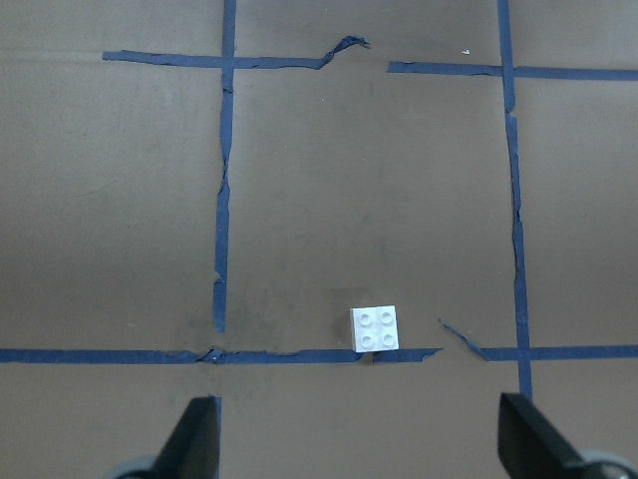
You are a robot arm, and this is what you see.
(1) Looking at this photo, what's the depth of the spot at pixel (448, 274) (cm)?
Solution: 37.1 centimeters
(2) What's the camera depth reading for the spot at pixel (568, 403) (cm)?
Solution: 36.2 centimeters
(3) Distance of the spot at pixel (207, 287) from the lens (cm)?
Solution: 35.8 centimeters
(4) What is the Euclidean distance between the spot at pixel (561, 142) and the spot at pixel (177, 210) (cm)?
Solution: 32.5 centimeters
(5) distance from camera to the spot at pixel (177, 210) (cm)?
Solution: 36.5 centimeters
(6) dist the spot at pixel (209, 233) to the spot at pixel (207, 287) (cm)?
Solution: 4.3 centimeters
